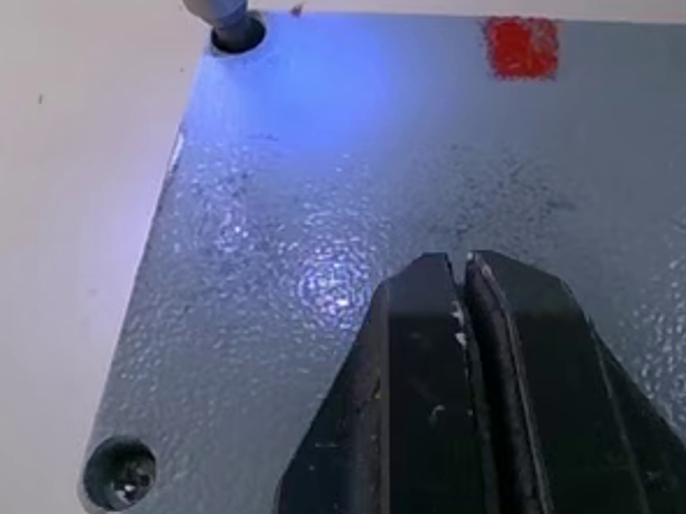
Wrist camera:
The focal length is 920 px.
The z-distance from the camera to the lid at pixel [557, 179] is 4.0 in.
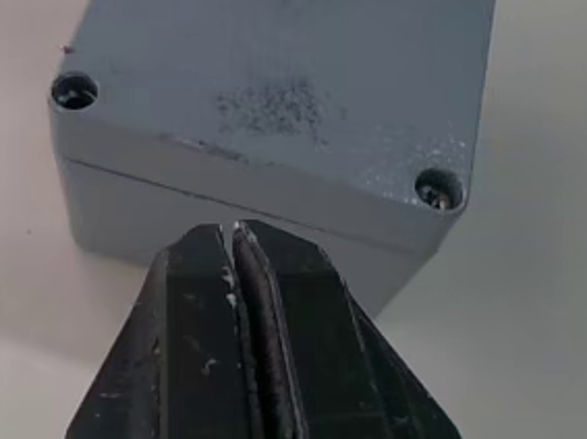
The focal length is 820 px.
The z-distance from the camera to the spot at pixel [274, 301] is 3.0 in.
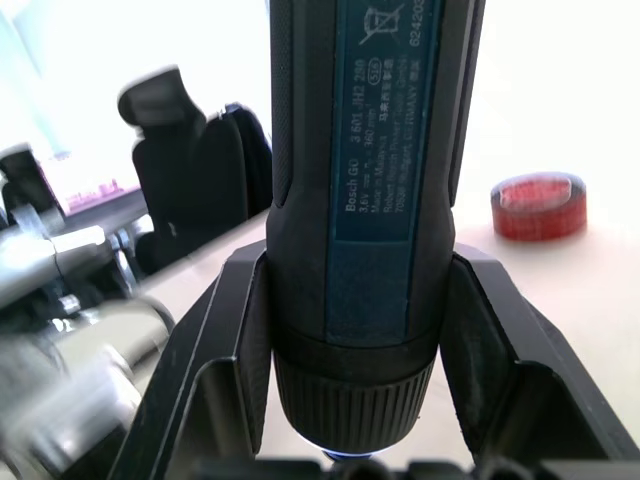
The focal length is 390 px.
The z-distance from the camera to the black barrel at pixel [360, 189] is 2.6 in.
